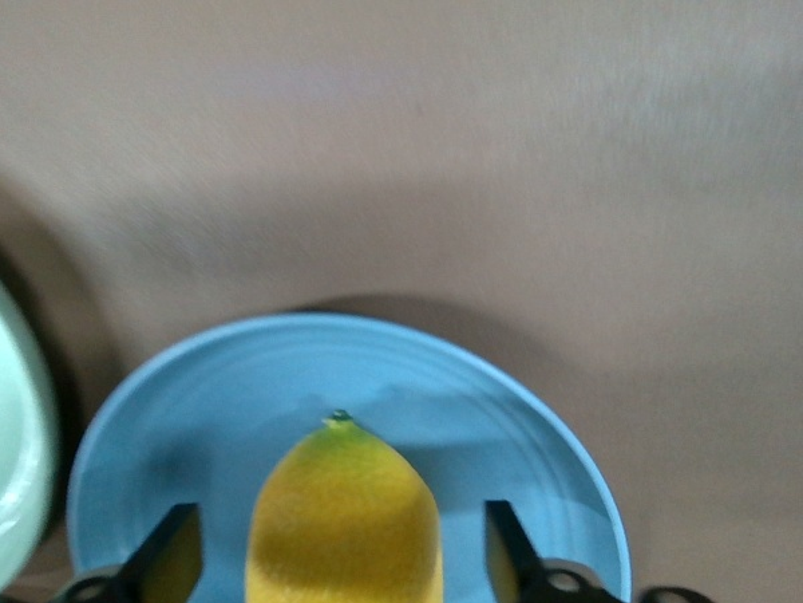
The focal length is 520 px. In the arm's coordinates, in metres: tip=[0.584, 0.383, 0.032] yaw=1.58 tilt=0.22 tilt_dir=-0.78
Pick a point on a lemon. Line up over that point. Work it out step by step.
Lemon: pixel (343, 568)
Spot straight below the gripper: (344, 512)
Gap right in the image ≈ 0.005 m
Gap up in the image ≈ -0.001 m
Image right, in the arm's axes = (cos(yaw), sin(yaw)) = (cos(1.58), sin(1.58)) = (-0.009, 1.000)
Image up, in the arm's axes = (-sin(yaw), cos(yaw)) = (-1.000, -0.009)
Move = gap right * image right + gap up * image up = 0.005 * (-0.009, 1.000) + (-0.001) * (-1.000, -0.009) = (0.001, 0.005) m
Goal = tip + move = (0.584, 0.383) + (0.001, 0.005) = (0.585, 0.388) m
Distance to move = sqrt(0.001^2 + 0.005^2) = 0.005 m
Lined up before moving (within 0.02 m)? 0.005 < 0.02, so yes
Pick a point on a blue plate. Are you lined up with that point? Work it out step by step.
Blue plate: pixel (197, 428)
Spot straight below the gripper: (344, 512)
Gap right in the image ≈ -0.060 m
Gap up in the image ≈ 0.015 m
Image right, in the arm's axes = (cos(yaw), sin(yaw)) = (cos(1.58), sin(1.58)) = (-0.009, 1.000)
Image up, in the arm's axes = (-sin(yaw), cos(yaw)) = (-1.000, -0.009)
Move = gap right * image right + gap up * image up = -0.060 * (-0.009, 1.000) + 0.015 * (-1.000, -0.009) = (-0.014, -0.060) m
Goal = tip + move = (0.584, 0.383) + (-0.014, -0.060) = (0.570, 0.323) m
Distance to move = sqrt((-0.014)^2 + (-0.060)^2) = 0.062 m
Lined up (within 0.02 m)? 0.062 >= 0.02, so no
